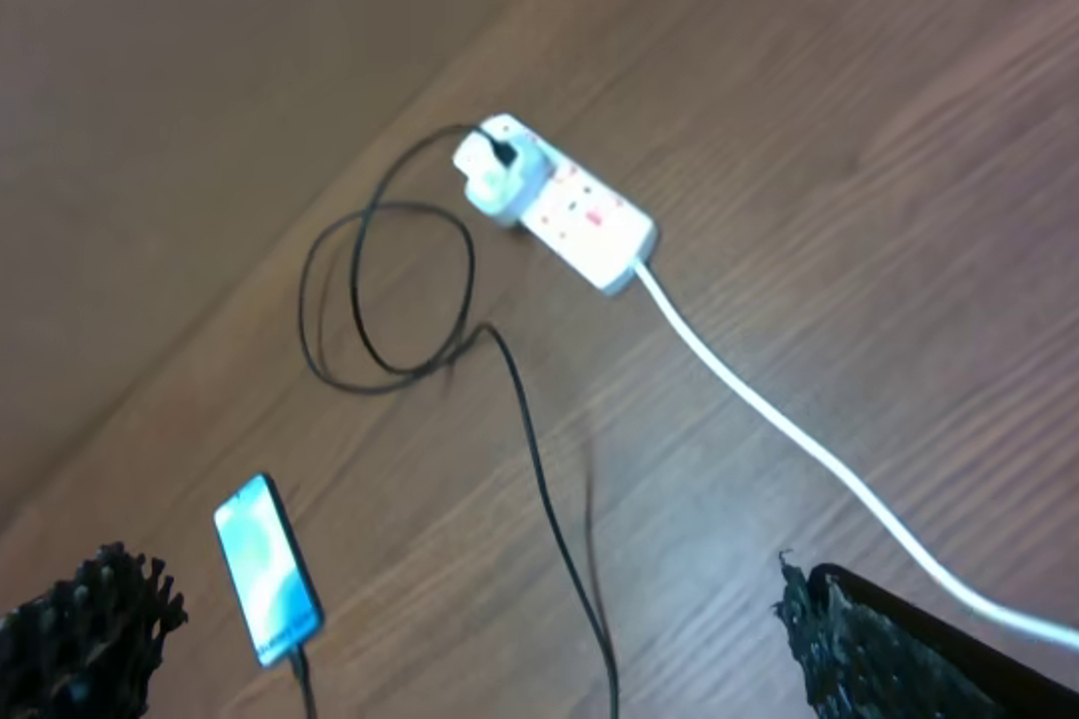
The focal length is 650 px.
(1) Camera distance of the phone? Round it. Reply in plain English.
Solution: 56 cm.
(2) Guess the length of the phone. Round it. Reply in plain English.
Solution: Best guess, 16 cm.
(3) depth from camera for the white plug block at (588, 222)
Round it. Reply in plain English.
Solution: That's 51 cm.
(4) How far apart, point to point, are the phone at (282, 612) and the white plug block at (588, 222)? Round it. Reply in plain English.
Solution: About 42 cm apart.
